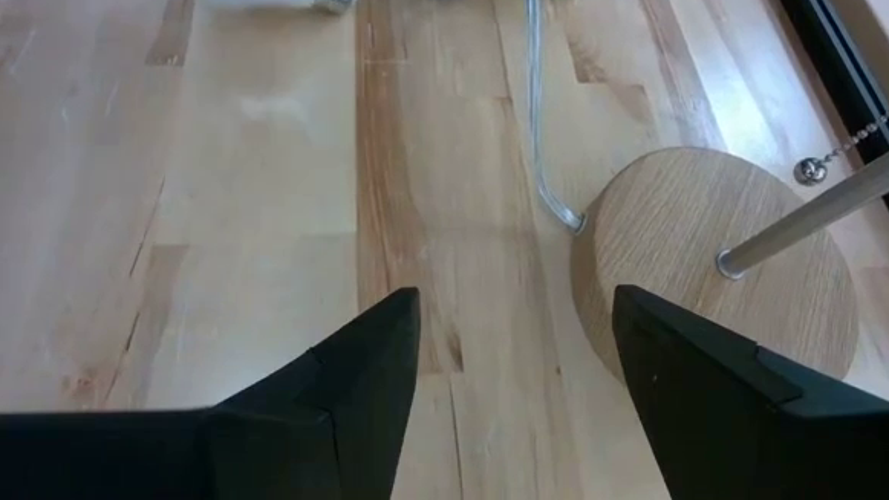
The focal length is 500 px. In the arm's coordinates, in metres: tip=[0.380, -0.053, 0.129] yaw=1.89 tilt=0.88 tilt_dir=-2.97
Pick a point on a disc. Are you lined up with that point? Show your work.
Disc: at (692, 199)
Spot straight below the gripper: (456, 401)
Offset right in the image: about 0.113 m
Offset up in the image: about 0.096 m
Image right, in the arm's axes = (cos(yaw), sin(yaw)) = (cos(1.89), sin(1.89)) = (-0.314, 0.949)
Image up, in the arm's axes = (-sin(yaw), cos(yaw)) = (-0.949, -0.314)
Move = offset right * image right + offset up * image up = 0.113 * (-0.314, 0.949) + 0.096 * (-0.949, -0.314) = (-0.127, 0.077) m
New position = tip + move = (0.380, -0.053) + (-0.127, 0.077) = (0.253, 0.024) m
Length of the move = sqrt((-0.127)^2 + 0.077^2) = 0.149 m
Lined up (within 0.02 m)? 0.149 >= 0.02, so no
